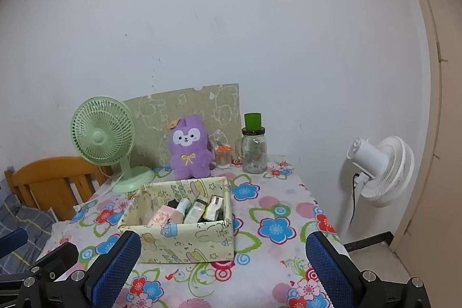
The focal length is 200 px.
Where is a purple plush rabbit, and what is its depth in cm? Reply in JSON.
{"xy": [191, 159], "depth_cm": 61.6}
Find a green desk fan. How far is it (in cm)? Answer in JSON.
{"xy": [102, 123], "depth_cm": 46.9}
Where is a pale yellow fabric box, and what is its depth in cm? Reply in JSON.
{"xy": [191, 242], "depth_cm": 30.9}
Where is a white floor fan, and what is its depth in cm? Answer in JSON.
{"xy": [385, 165], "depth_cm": 54.5}
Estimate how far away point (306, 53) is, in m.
0.578
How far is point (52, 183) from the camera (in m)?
0.757
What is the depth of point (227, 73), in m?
0.622
